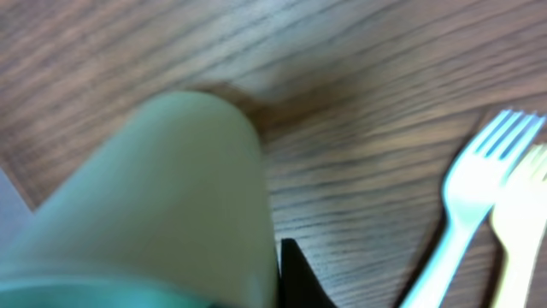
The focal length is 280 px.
1. Could you estimate how much farther the surface at (292, 236) is from the camera than the surface at (438, 62), in m?
0.030
2. Could you estimate how much farther the surface at (337, 276) is from the camera than the surface at (514, 171), in m?
0.028
3. What depth does the camera see the surface at (42, 60) at, in m?
0.134
4. How far from the camera would you say the surface at (516, 159) is, in m?
0.131
5. Could you estimate how far the surface at (543, 125) is from the camera, in m?
0.128
6. If you stretched a string from the surface at (292, 236) straight to the surface at (514, 171), how long would it be, in m?
0.114
